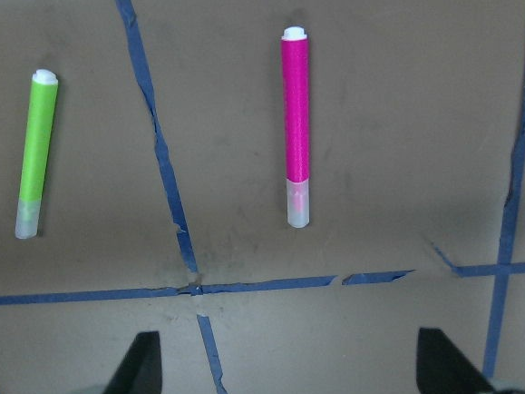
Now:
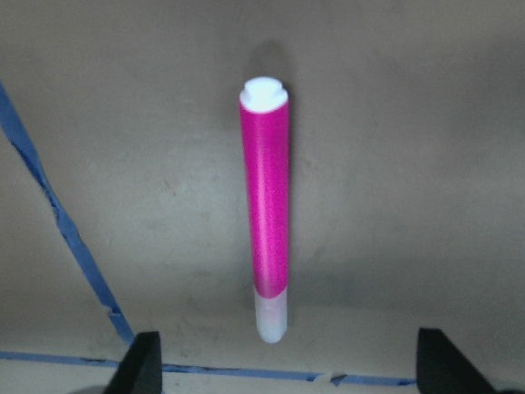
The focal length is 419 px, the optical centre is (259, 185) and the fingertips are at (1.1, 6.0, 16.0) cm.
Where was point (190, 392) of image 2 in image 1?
[232, 317]
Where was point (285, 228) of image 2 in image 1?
[307, 127]
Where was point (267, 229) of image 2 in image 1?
[296, 125]
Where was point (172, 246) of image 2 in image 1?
[231, 158]
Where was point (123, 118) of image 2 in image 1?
[210, 61]
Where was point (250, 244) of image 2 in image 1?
[285, 141]
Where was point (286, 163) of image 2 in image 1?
[307, 79]
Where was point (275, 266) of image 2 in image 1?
[301, 155]
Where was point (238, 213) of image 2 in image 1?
[276, 127]
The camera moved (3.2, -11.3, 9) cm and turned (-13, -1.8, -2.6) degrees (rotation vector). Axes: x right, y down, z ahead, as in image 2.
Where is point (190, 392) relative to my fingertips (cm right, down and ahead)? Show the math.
Same point in image 1: (232, 317)
Lens distortion: small
With the camera's turn undone = (232, 317) rotated by (13, 1.8, 2.6) degrees = (243, 217)
Disparity in y = 217 - 392 = -175 px
Pixels from centre = 217 - 185 = 32 px
Depth = (focal length · move down - pixels from centre · move ahead) / disparity = (419 · (-11.3) - 32 · 9) / (-175) = (-4734.7 - 288) / (-175) = -5022.7 / (-175) = 28.7 cm
Right of the camera = (x - centre x) · depth / focal length = (190 - 259) · 28.7 / 419 = -4.7 cm
Down from the camera = (y - centre y) · depth / focal length = (392 - 185) · 28.7 / 419 = 14.2 cm
Offset = (right, down, depth) - fingertips = (-4.7, 14.2, 28.7) - (1.1, 6.0, 16.0) = (-5.8, 8.2, 12.7) cm
Is that point where the fingertips would close? no
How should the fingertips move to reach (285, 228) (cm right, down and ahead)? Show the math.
Same point in image 1: (307, 127)
Lens distortion: small
With the camera's turn undone = (307, 127) rotated by (13, 1.8, 2.6) degrees = (329, 27)
Disparity in y = 27 - 228 = -201 px
Pixels from centre = 27 - 185 = -158 px
Depth = (focal length · move down - pixels from centre · move ahead) / disparity = (419 · (-11.3) - (-158) · 9) / (-201) = (-4734.7 - (-1422)) / (-201) = -3312.7 / (-201) = 16.5 cm
Right of the camera = (x - centre x) · depth / focal length = (285 - 259) · 16.5 / 419 = 1.0 cm
Down from the camera = (y - centre y) · depth / focal length = (228 - 185) · 16.5 / 419 = 1.7 cm
Offset = (right, down, depth) - fingertips = (1.0, 1.7, 16.5) - (1.1, 6.0, 16.0) = (-0.1, -4.3, 0.5) cm
Is that point where the fingertips would close? no
